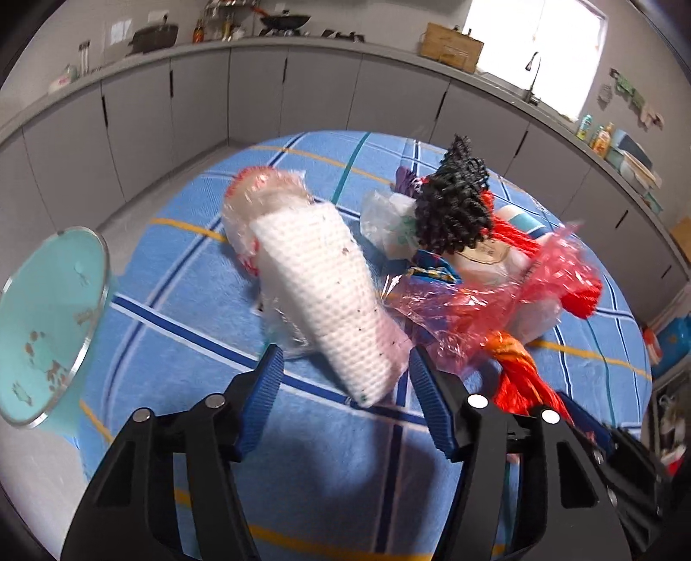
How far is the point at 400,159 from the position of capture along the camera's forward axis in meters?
0.326

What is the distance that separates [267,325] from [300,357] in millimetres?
25

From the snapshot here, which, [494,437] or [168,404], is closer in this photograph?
[494,437]

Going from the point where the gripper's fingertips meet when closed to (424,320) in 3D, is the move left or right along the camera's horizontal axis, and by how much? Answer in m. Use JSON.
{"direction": "right", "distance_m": 0.041}

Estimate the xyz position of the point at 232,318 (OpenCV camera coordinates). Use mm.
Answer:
(-64, 19, 141)

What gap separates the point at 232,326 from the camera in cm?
13.8

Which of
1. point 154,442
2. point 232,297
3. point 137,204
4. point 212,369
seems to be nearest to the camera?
point 154,442

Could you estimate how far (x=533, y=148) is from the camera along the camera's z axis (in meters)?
0.932

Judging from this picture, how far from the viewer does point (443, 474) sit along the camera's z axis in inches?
4.22

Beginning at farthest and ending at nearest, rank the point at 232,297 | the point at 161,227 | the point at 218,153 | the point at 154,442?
the point at 218,153, the point at 161,227, the point at 232,297, the point at 154,442

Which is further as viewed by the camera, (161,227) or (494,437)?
(161,227)

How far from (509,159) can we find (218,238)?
1373 mm

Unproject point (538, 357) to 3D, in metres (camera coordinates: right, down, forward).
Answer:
(0.155, 0.059, 0.167)

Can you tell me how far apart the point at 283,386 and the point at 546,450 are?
0.385 ft

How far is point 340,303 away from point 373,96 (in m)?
1.325

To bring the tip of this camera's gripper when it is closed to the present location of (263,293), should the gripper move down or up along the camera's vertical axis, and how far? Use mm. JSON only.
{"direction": "up", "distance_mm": 30}

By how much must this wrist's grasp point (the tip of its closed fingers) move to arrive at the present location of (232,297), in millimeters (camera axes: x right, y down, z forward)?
(-68, -27, 20)

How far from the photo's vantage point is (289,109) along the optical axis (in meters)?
1.235

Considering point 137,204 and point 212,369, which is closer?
point 212,369

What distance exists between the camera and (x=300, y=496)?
0.088m

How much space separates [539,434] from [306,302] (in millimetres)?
103

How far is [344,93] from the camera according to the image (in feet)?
3.569

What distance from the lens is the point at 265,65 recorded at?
1048mm

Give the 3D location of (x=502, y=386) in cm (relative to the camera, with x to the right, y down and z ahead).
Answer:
(9.0, 5.9, 12.5)

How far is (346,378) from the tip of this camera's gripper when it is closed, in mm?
13

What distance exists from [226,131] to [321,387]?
183.2 cm

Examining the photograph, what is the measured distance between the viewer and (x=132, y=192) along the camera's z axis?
94.9cm
